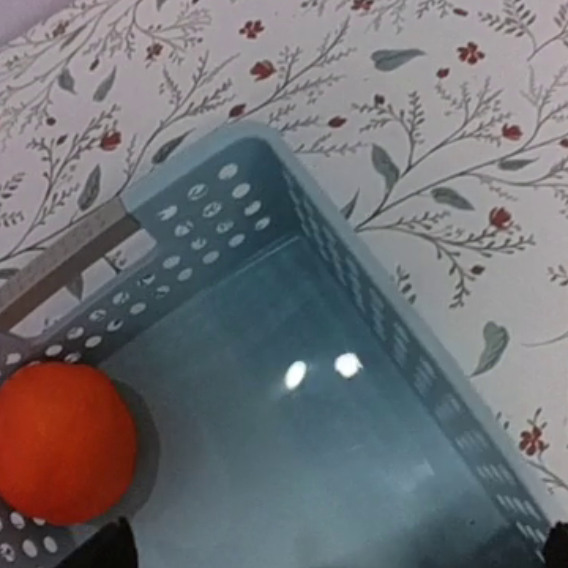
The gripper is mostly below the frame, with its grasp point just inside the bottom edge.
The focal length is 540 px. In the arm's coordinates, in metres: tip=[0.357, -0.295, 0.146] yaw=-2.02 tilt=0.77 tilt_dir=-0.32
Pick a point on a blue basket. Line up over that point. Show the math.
Blue basket: pixel (324, 464)
Spot straight below the gripper: (380, 498)
Offset right in the image: about -0.025 m
Offset up in the image: about 0.016 m
Image right, in the arm's axes = (cos(yaw), sin(yaw)) = (cos(-2.02), sin(-2.02)) = (-0.434, -0.901)
Image up, in the arm's axes = (-sin(yaw), cos(yaw)) = (0.901, -0.434)
Move = offset right * image right + offset up * image up = -0.025 * (-0.434, -0.901) + 0.016 * (0.901, -0.434) = (0.025, 0.016) m
Target = tip + move = (0.357, -0.295) + (0.025, 0.016) = (0.382, -0.279) m
Length of the move = sqrt(0.025^2 + 0.016^2) = 0.030 m
Lined up to begin with (within 0.02 m)? 0.030 >= 0.02, so no
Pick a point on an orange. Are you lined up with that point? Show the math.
Orange: pixel (57, 429)
Spot straight below the gripper: (380, 498)
Offset right in the image: about -0.128 m
Offset up in the image: about 0.023 m
Image right, in the arm's axes = (cos(yaw), sin(yaw)) = (cos(-2.02), sin(-2.02)) = (-0.434, -0.901)
Image up, in the arm's axes = (-sin(yaw), cos(yaw)) = (0.901, -0.434)
Move = offset right * image right + offset up * image up = -0.128 * (-0.434, -0.901) + 0.023 * (0.901, -0.434) = (0.076, 0.105) m
Target = tip + move = (0.357, -0.295) + (0.076, 0.105) = (0.433, -0.190) m
Length of the move = sqrt(0.076^2 + 0.105^2) = 0.130 m
Lined up (within 0.02 m)? 0.130 >= 0.02, so no
